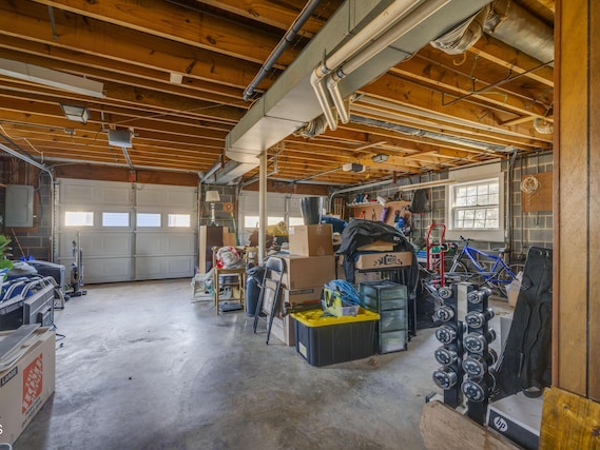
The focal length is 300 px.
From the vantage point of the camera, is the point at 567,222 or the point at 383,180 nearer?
the point at 567,222

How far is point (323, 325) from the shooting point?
2.76 m

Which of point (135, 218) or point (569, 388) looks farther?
point (135, 218)

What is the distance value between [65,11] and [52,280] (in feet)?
11.2

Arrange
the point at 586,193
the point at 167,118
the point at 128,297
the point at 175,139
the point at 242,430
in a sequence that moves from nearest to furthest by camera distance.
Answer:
the point at 586,193, the point at 242,430, the point at 167,118, the point at 175,139, the point at 128,297

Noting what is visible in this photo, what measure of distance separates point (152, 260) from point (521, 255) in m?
7.68

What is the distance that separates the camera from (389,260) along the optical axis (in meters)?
3.35

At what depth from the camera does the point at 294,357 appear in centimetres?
296

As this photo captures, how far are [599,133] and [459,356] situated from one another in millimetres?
1465

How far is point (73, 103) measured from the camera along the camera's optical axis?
3.10 m

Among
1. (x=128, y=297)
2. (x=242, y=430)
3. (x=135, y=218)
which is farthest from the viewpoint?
(x=135, y=218)

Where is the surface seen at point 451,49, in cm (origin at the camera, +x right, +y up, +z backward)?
(88, 103, -178)

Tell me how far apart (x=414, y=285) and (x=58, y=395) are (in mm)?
3524

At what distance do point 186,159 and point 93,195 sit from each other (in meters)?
2.55

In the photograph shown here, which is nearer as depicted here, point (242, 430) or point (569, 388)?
point (569, 388)

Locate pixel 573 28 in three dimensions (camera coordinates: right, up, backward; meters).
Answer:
(0.98, 0.70, -1.12)

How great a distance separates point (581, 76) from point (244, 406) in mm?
2540

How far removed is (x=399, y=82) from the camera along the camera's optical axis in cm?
295

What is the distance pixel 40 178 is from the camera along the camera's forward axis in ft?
19.8

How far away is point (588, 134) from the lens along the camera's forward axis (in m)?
1.07

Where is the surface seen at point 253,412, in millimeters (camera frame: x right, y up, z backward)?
(-331, -1322, -2077)

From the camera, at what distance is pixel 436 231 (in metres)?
6.81

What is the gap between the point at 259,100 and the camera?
9.38 feet
